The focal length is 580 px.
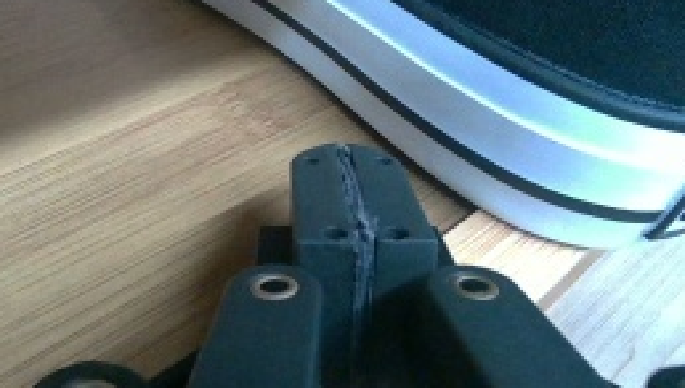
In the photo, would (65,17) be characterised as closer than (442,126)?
No

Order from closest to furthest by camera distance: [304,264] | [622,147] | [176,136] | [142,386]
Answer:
[142,386]
[304,264]
[622,147]
[176,136]

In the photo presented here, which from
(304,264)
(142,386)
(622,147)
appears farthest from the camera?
(622,147)

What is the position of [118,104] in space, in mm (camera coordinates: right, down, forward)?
(-51, -20, 126)

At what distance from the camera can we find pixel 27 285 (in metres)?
0.095

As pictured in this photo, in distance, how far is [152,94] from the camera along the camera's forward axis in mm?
130

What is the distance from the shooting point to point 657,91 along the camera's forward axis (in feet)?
0.322

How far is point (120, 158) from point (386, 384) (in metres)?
0.071

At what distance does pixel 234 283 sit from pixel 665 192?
8.0 cm

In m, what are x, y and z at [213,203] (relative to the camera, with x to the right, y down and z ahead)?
(-0.026, 0.002, 0.115)

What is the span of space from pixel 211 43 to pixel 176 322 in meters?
0.078

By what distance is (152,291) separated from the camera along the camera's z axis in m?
0.100

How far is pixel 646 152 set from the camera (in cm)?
10.2

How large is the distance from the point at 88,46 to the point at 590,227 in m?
0.119

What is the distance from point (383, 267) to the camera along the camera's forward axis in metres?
0.078

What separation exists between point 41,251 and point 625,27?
0.348 ft

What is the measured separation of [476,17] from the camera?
105mm

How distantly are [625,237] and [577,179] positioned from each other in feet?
0.064

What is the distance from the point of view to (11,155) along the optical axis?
11.1 cm

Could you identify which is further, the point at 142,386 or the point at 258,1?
the point at 258,1

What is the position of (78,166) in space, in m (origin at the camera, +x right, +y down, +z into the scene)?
(-0.054, -0.006, 0.113)

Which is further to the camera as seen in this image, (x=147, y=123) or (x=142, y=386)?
(x=147, y=123)

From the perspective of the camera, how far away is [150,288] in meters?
0.100
